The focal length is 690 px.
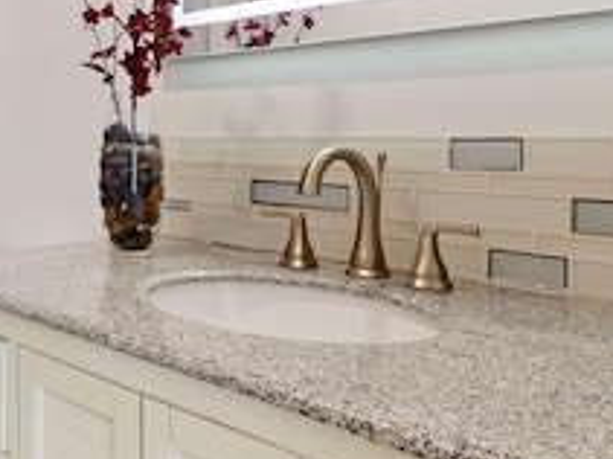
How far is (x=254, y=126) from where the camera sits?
1.28 metres

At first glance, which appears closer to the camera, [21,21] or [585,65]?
[585,65]

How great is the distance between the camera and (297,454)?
0.64 metres

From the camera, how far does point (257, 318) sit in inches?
44.5

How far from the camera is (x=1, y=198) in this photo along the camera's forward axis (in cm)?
168

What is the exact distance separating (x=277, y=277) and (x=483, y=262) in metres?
0.28

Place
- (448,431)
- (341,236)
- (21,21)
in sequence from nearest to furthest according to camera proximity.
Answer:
(448,431) → (341,236) → (21,21)

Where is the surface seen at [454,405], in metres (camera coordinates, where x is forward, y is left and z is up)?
(0.61, -0.10, -0.13)

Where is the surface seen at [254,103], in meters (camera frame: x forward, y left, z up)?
(1.28, 0.10, 0.23)

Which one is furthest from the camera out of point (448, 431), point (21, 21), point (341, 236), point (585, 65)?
point (21, 21)

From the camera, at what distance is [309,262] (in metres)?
1.15

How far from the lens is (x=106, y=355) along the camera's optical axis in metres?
0.76

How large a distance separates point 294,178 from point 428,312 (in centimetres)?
37

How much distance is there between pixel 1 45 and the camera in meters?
1.62

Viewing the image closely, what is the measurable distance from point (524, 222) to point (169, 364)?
56 cm

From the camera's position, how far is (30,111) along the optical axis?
1.59 meters

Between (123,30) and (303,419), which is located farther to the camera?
(123,30)

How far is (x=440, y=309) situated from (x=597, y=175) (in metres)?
0.26

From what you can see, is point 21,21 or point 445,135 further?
point 21,21

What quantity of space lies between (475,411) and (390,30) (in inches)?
26.8

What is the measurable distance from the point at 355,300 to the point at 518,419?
1.55ft

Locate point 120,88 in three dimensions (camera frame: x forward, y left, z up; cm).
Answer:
(142, 40, 30)

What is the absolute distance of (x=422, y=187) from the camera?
1.12 meters
